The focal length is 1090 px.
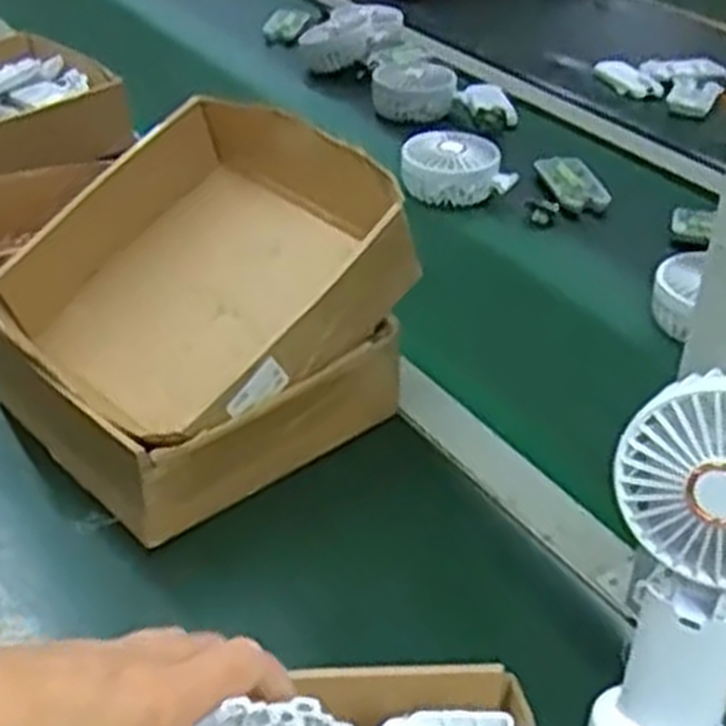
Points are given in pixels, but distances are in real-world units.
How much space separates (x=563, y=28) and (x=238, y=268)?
1054 mm

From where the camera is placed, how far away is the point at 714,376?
452 mm

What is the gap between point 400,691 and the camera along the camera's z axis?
46.8 cm

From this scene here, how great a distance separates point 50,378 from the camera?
638mm

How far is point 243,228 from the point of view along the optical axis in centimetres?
74.5

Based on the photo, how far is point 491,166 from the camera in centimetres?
99.1

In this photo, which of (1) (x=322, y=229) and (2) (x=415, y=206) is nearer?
(1) (x=322, y=229)

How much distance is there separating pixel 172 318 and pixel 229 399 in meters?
0.133

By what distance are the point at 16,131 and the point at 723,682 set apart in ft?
2.510

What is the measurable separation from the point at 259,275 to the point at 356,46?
615 mm

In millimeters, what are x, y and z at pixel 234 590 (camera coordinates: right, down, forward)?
(-72, 127, 611)

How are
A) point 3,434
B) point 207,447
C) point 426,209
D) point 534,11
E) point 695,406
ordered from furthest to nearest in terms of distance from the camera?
1. point 534,11
2. point 426,209
3. point 3,434
4. point 207,447
5. point 695,406

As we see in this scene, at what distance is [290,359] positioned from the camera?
633 mm

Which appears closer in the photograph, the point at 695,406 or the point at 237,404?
the point at 695,406

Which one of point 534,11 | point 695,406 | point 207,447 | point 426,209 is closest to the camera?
point 695,406

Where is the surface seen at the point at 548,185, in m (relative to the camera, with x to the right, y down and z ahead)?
(0.174, -0.167, 1.035)

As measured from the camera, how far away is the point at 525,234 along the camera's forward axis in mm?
987

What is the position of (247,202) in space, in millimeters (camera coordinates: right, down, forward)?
(-80, -112, 754)

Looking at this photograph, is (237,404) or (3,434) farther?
(3,434)

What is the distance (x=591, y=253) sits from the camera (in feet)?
3.196

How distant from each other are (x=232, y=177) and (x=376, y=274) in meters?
0.160

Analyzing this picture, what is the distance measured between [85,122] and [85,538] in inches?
20.32

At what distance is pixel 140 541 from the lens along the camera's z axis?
0.618m
